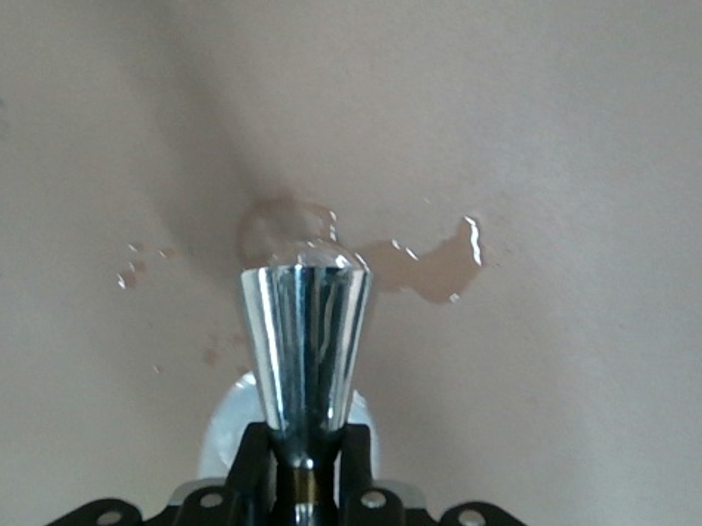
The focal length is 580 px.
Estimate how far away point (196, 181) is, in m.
0.342
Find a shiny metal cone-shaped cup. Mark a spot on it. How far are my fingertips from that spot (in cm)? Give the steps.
Where the fingertips would meet: pixel (306, 479), depth ≈ 16.4 cm
Shiny metal cone-shaped cup: pixel (302, 308), depth ≈ 13.6 cm
Forward = object depth − fingertip depth = 13.6 − 16.4 = -2.8 cm
Right of the fingertips ≈ 0.1 cm
Down from the fingertips ≈ -5.1 cm
Total distance = √(forward² + right² + down²) = √((-2.8)² + 0.1² + (-5.1)²) = 5.8 cm
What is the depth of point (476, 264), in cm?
36.4
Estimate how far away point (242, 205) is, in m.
0.349
